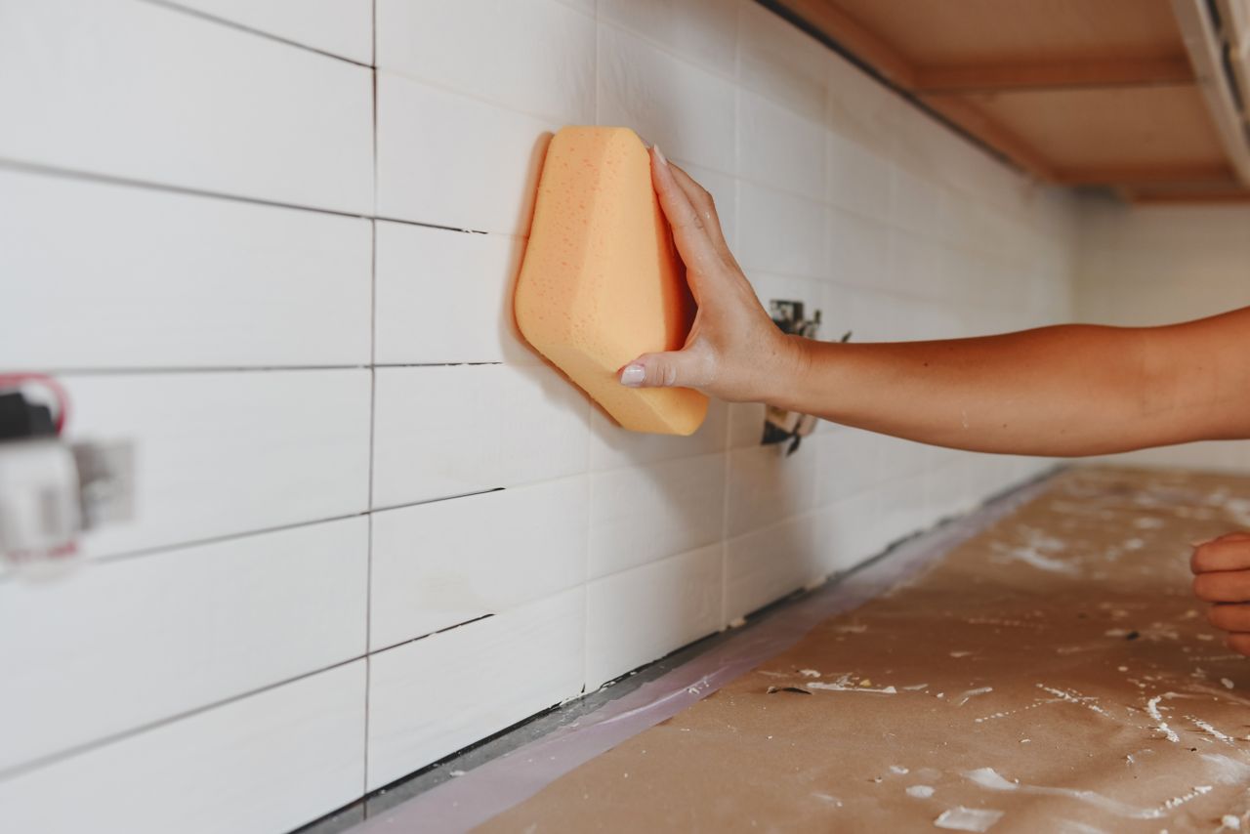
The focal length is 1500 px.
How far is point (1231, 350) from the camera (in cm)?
94.5
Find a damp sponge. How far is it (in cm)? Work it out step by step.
Pixel: (606, 276)
Endpoints: (574, 126), (639, 429)
Apparent size = √((639 − 574)² + (429 − 126)²) = 310 px
True size ≈ 17.5 cm
Depth = focal length × true size / apparent size = 1500 × 17.5 / 310 = 84.7 cm
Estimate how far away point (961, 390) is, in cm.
95.5
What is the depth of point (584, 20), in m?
0.907
